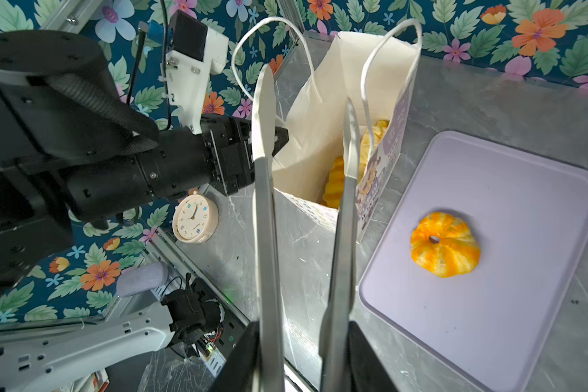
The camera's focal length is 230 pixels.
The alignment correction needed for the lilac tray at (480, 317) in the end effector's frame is 30.3 cm to the right and 25.3 cm down.
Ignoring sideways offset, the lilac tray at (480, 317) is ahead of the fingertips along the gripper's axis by 20.1 cm.
